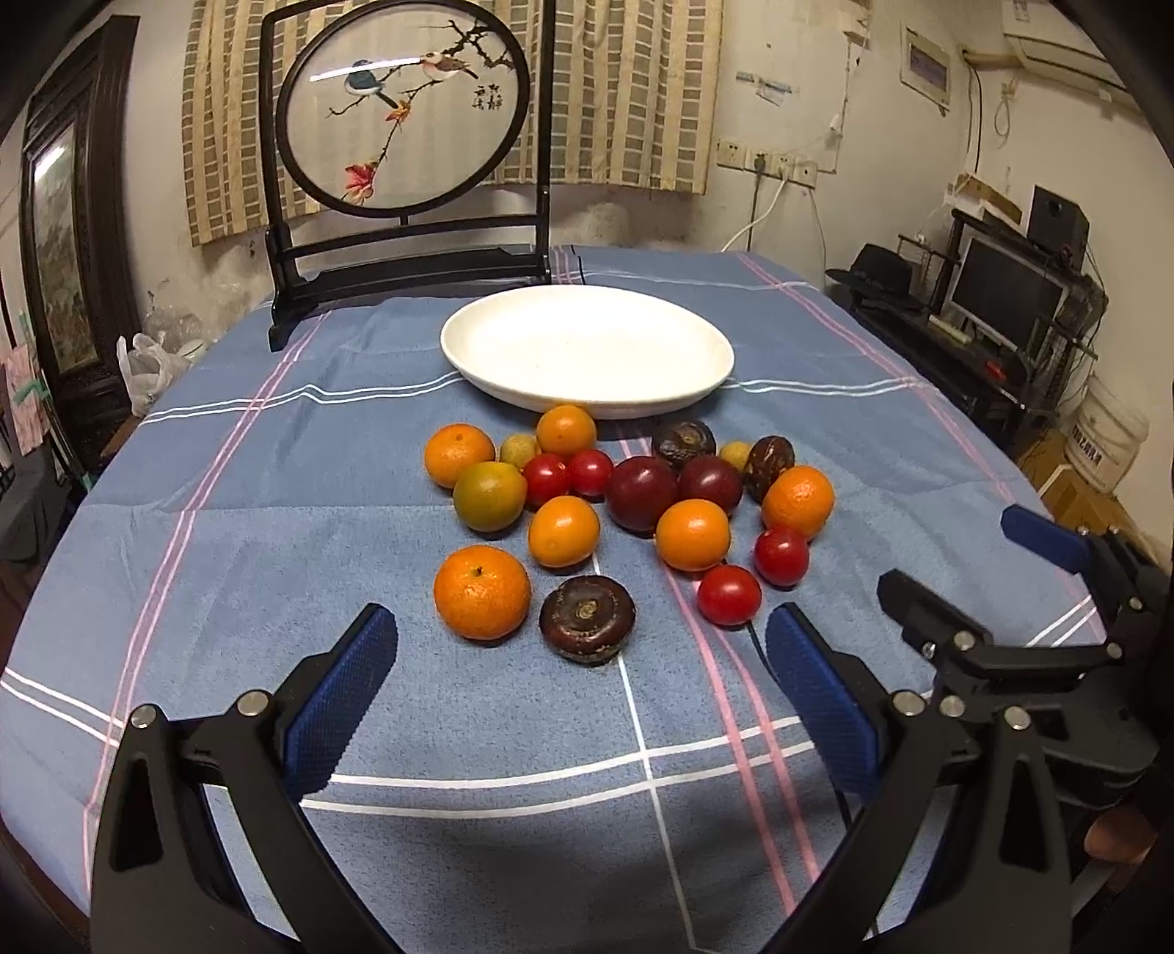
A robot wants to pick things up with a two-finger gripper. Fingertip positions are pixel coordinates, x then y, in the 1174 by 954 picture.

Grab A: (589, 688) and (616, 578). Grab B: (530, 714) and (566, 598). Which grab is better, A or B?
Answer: A

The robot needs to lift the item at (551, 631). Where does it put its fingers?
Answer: [[530, 695], [627, 561]]

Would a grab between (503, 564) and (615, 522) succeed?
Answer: No

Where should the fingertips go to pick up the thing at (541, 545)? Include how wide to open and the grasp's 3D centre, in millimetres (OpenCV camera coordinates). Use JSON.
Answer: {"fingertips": [[507, 544], [619, 545]], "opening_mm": 58, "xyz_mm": [-8, 32, 232]}

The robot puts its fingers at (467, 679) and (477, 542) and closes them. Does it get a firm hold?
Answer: Yes

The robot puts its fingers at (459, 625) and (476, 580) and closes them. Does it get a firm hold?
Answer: No

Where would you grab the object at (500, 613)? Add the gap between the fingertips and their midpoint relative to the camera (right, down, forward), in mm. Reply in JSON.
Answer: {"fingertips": [[418, 619], [553, 589]], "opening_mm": 66, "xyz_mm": [-44, 57, 202]}

